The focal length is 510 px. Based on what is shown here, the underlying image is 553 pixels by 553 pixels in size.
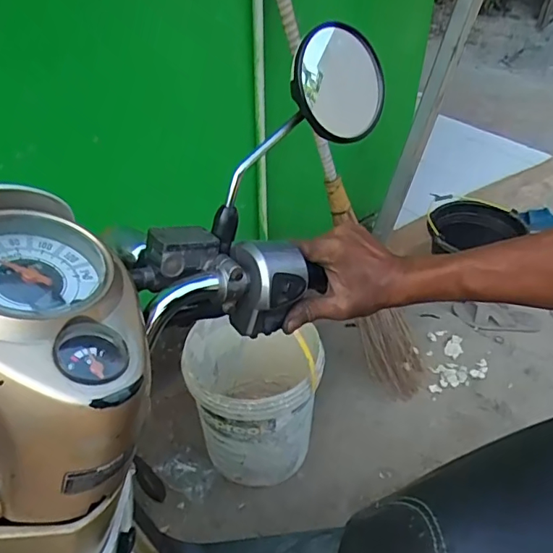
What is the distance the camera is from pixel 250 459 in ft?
3.729

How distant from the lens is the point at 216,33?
1.085 meters

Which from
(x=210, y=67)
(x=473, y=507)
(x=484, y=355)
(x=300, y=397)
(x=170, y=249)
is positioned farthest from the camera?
(x=484, y=355)

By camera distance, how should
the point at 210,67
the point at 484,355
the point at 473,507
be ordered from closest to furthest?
the point at 473,507
the point at 210,67
the point at 484,355

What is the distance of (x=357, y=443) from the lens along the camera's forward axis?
50.28 inches

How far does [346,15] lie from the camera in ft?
3.961

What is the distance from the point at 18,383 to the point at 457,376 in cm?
136.1

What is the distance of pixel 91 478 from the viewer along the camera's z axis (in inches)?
12.86

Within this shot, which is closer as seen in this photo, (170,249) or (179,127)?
(170,249)

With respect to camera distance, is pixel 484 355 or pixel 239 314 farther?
pixel 484 355

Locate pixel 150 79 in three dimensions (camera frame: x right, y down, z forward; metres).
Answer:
(-0.318, -0.496, 1.274)

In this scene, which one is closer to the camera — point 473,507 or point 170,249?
point 170,249

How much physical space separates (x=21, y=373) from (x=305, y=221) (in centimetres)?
105.5

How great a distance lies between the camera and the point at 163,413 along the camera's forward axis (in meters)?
1.347

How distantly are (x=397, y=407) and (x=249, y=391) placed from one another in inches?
15.89

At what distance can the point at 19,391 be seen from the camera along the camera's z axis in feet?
0.923

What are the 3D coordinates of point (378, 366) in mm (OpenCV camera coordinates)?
(278, 247, 1388)

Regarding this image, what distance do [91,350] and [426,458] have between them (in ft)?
3.761

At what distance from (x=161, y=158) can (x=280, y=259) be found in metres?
1.129

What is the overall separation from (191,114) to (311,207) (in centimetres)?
39.8

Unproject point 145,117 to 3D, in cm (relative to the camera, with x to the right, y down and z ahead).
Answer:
(-35.3, -42.9, 136.8)

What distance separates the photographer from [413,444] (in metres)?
1.294

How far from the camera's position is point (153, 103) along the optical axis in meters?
1.328
